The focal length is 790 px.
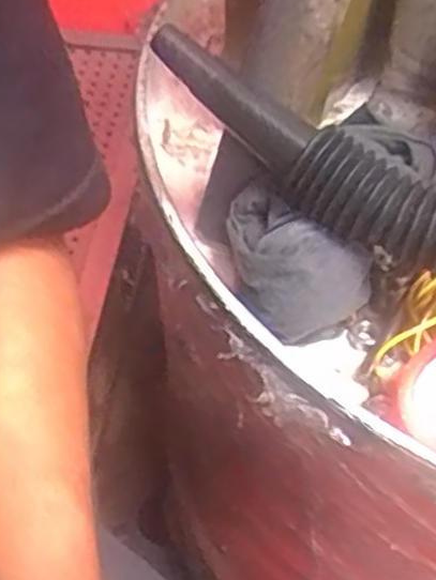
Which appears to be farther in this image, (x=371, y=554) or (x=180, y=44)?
(x=371, y=554)

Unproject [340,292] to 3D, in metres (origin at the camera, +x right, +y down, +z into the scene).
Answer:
(0.049, 0.002, 0.316)

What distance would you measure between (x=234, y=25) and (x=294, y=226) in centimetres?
11.7

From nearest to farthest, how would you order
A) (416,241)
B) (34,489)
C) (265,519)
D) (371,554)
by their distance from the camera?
(34,489) → (416,241) → (371,554) → (265,519)

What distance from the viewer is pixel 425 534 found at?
12.99 inches

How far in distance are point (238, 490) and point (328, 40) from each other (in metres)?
0.258

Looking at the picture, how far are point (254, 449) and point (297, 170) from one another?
0.158 m

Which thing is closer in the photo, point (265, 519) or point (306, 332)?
point (306, 332)

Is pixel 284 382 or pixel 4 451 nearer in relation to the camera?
pixel 4 451

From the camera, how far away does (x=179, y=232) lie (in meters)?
0.369

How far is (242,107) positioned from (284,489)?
0.636ft

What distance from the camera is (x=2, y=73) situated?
277 millimetres

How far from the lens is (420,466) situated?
298 millimetres

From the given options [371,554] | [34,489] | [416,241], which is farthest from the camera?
[371,554]

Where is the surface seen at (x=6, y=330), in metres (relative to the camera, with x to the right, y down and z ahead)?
(-0.082, 0.017, 0.312)

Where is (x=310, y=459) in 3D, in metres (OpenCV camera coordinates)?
(0.043, 0.078, 0.356)

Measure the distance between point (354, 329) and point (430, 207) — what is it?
71 millimetres

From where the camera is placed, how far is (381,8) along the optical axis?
43.5 cm

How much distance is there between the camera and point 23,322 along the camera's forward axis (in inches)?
12.49

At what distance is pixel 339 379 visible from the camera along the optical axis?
336mm

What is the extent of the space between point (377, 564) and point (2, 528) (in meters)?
0.199

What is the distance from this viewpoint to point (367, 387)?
32.7cm

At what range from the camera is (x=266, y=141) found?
1.046 ft
